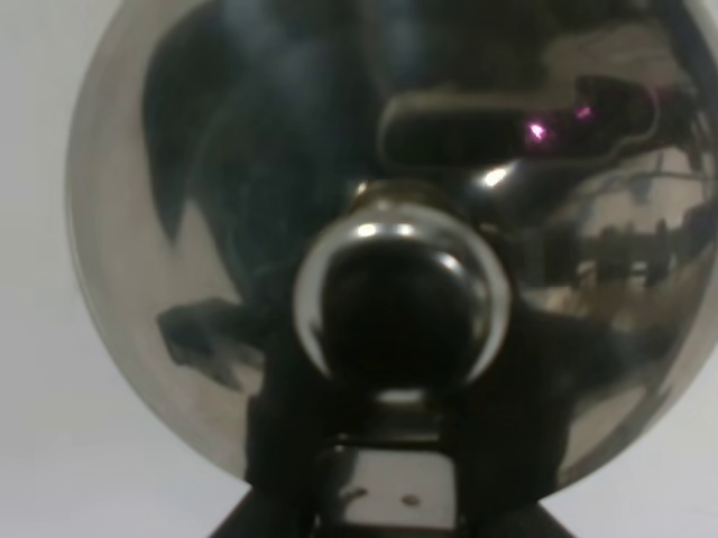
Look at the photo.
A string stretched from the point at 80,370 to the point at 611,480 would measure 23.5 centimetres.
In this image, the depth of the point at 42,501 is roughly 31.4 centimetres.
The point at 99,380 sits 30.1 centimetres from the camera.
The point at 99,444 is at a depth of 30.5 centimetres.
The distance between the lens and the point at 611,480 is 29.2 centimetres.
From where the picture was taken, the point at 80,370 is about 30.2 centimetres away.
